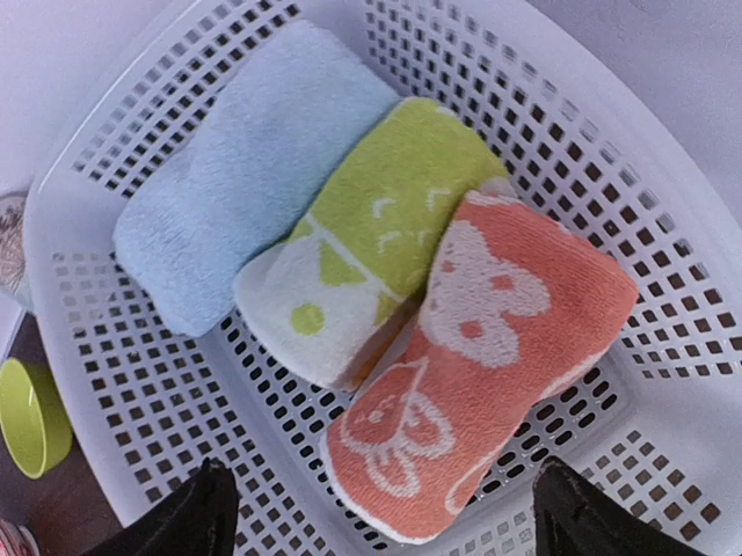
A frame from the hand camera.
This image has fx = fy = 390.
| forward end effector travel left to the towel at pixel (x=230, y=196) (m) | 0.123 |
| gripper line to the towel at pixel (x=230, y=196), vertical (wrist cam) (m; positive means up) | 0.049 |
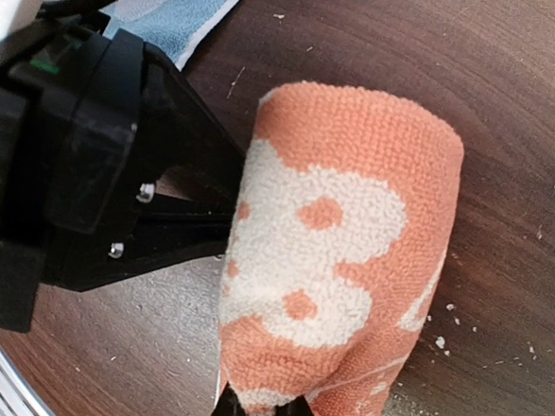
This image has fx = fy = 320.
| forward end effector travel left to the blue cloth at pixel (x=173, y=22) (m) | 0.121 |
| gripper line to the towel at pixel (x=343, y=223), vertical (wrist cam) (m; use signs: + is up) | 0.059 |
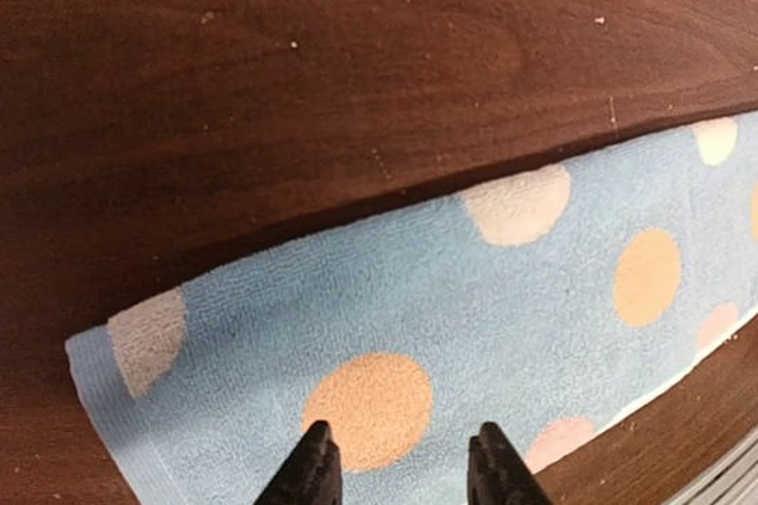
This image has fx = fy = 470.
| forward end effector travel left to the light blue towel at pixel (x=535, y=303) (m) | 0.075 |
